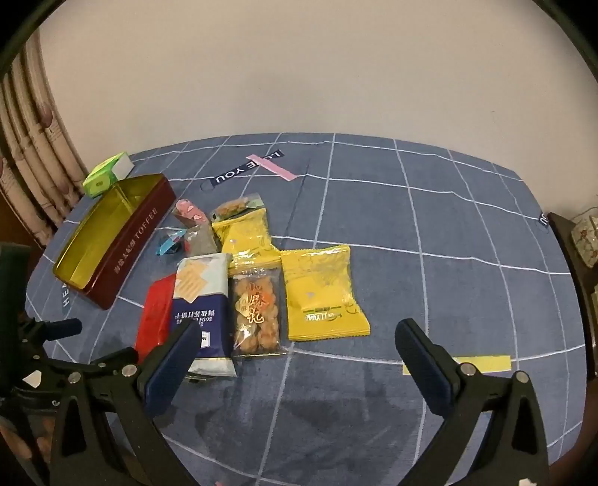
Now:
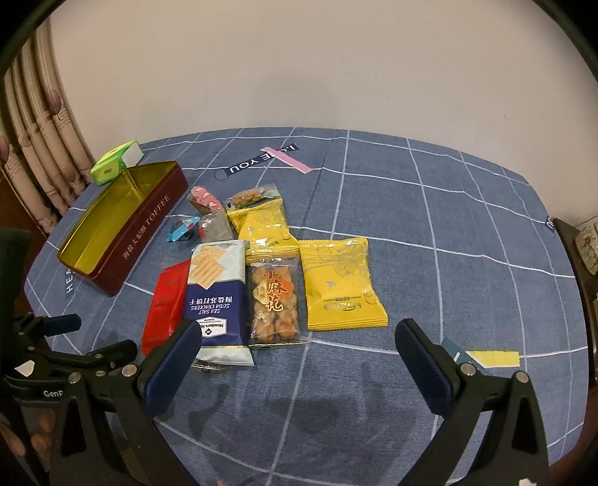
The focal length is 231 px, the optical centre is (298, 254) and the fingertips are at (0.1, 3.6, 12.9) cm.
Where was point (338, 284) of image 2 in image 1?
[318, 295]
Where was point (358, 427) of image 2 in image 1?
[340, 435]
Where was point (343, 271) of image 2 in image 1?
[323, 282]
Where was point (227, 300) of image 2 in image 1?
[210, 314]
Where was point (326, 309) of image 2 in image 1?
[306, 320]
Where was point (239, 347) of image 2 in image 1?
[222, 358]
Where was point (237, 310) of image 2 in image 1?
[219, 323]
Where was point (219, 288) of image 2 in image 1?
[202, 301]
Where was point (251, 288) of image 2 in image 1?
[234, 300]
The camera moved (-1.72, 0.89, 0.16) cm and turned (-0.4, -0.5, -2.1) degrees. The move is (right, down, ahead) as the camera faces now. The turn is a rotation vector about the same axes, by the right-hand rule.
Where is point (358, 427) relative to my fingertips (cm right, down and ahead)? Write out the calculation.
Match in image 1: (340, 435)
Lens distortion: too large to triangulate
Depth ≈ 14.0 cm
Right of the camera ≈ 4.8 cm
Down from the camera ≈ 13.7 cm
From the fingertips = (right, down, depth) - fingertips = (4.8, 13.7, 14.0) - (0.1, 3.6, 12.9) = (4.7, 10.1, 1.1) cm
Between the fingers? no
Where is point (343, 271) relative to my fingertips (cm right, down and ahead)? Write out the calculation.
Match in image 1: (323, 282)
Lens distortion: small
Without the rotation = (323, 282) rotated by (0.4, 0.5, 2.1) degrees = (324, 281)
Parallax in x = 324 - 343 = -19 px
Pixels from centre = 324 - 298 = 26 px
Depth = (focal length · move right - pixels from centre · move ahead) / parallax = (231 · (-1.72) - 26 · 0.16) / (-19) = (-397.32 - 4.16) / (-19) = -401.48 / (-19) = 21.1 cm
Right of the camera ≈ 4.2 cm
Down from the camera ≈ 1.7 cm
From the fingertips = (right, down, depth) - fingertips = (4.2, 1.7, 21.1) - (0.1, 3.6, 12.9) = (4.1, -1.9, 8.2) cm
Between the fingers? no
